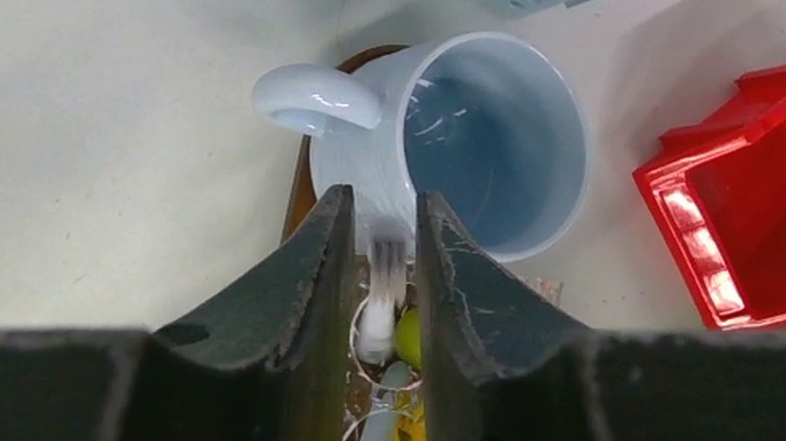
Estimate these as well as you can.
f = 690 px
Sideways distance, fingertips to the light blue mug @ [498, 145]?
right: 5.4 cm
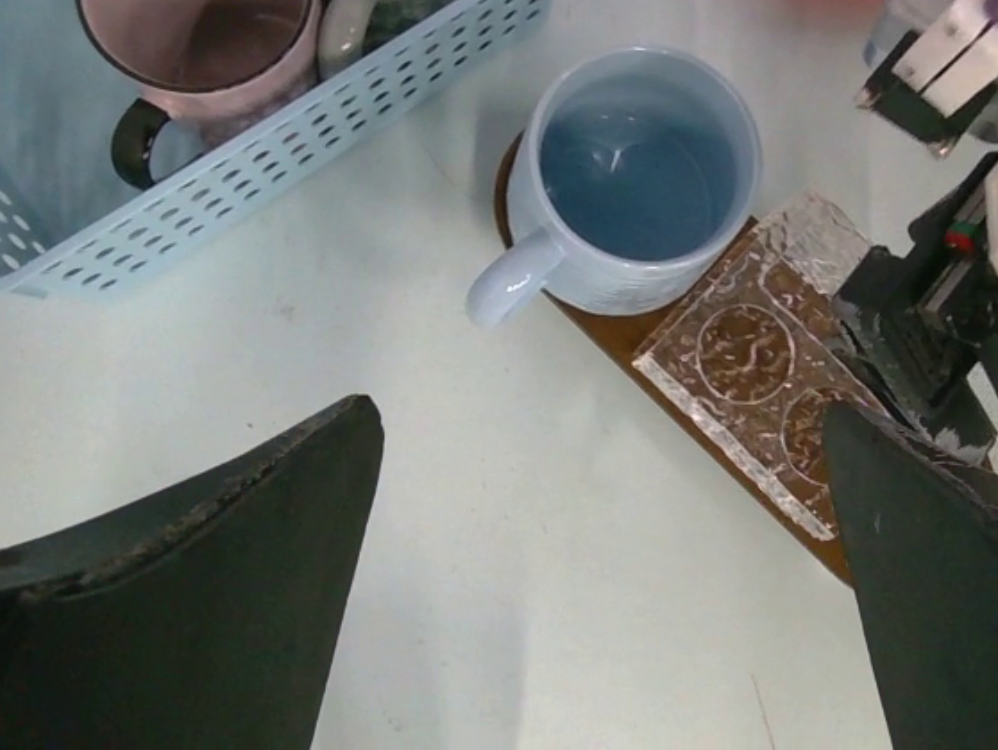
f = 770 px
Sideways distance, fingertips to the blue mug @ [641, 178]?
right: 1.8 cm
